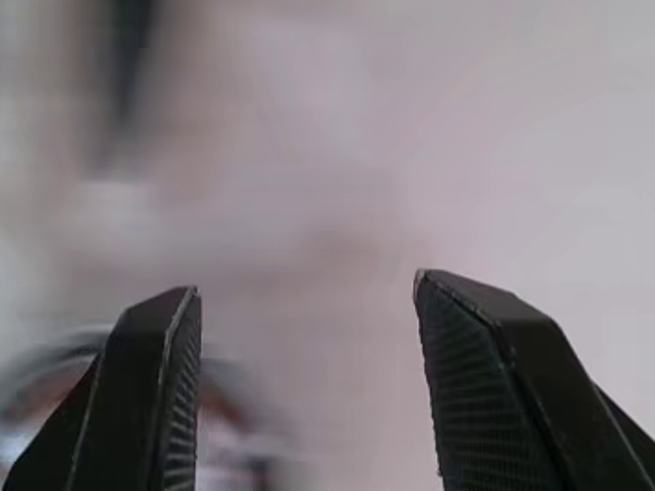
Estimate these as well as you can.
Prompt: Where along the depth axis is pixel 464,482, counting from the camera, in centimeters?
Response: 8.5

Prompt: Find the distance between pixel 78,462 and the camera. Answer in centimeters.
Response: 6.2

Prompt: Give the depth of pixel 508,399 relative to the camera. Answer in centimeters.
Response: 7.1

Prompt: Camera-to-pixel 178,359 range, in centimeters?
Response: 7.6

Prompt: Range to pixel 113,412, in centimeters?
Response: 6.6

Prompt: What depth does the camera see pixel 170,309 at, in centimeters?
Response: 8.3

